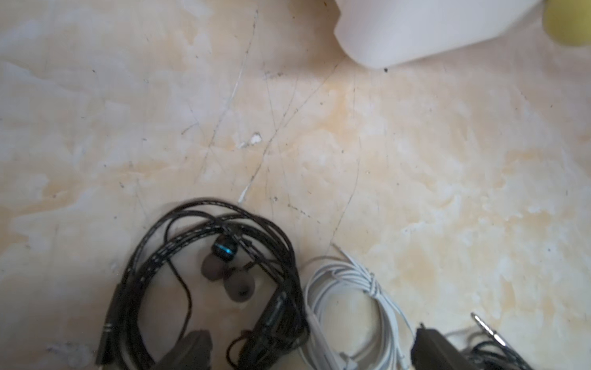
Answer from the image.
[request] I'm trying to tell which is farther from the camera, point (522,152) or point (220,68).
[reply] Point (522,152)
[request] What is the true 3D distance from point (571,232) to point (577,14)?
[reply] 18.7 centimeters
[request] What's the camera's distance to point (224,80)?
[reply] 16.4 centimeters
